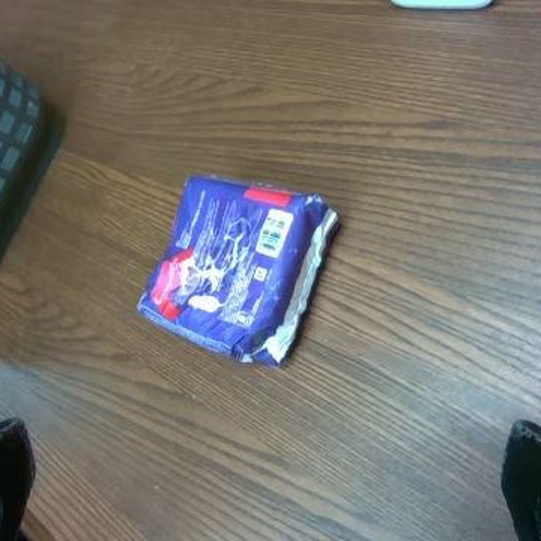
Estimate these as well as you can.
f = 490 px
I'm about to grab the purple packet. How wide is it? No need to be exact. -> roughly 12 centimeters
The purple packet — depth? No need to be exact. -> roughly 36 centimeters
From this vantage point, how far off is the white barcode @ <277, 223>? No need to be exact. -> roughly 35 centimeters
